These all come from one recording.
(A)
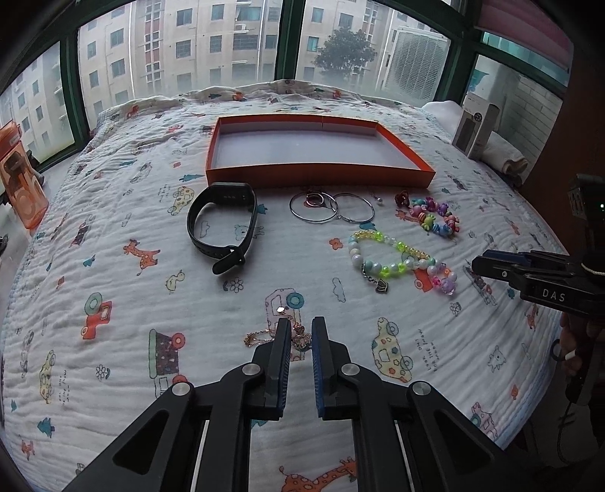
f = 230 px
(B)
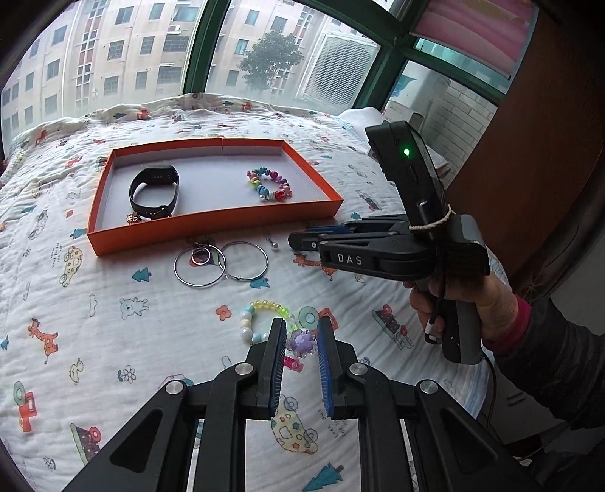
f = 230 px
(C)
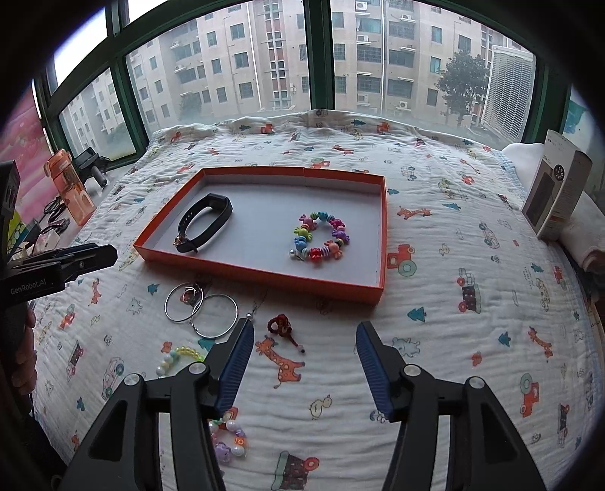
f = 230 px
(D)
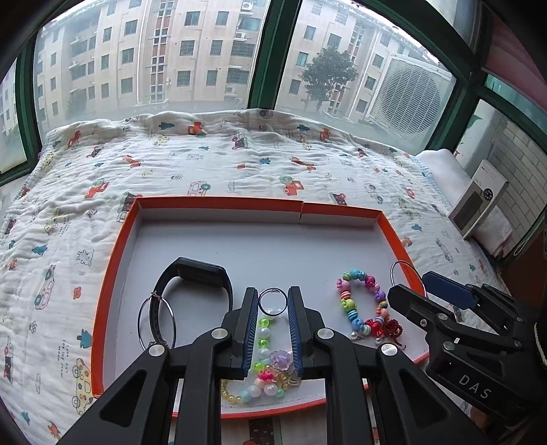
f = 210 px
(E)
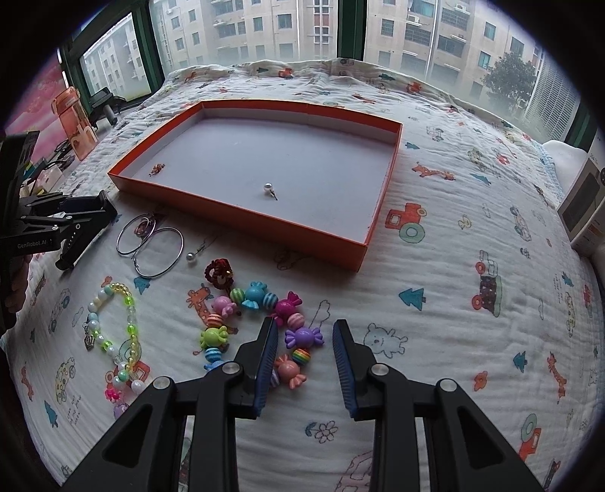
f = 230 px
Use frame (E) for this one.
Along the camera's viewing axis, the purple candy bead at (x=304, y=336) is 119 mm out.
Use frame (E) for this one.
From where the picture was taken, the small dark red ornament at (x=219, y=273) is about 136 mm away.
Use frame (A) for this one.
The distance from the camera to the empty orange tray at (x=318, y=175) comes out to 247 mm.
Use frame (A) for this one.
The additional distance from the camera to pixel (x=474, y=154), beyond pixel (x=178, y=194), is 219 mm.
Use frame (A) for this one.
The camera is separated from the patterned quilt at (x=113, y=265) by 163 mm.
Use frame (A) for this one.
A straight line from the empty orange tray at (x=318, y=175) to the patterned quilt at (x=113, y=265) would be 234 mm long.
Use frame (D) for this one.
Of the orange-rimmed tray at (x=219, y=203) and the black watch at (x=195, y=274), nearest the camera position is the black watch.
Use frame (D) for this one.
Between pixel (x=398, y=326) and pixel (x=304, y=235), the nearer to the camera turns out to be pixel (x=398, y=326).
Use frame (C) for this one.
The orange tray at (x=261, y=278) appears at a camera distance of 212 mm.
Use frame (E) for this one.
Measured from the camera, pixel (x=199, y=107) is 280 mm away.
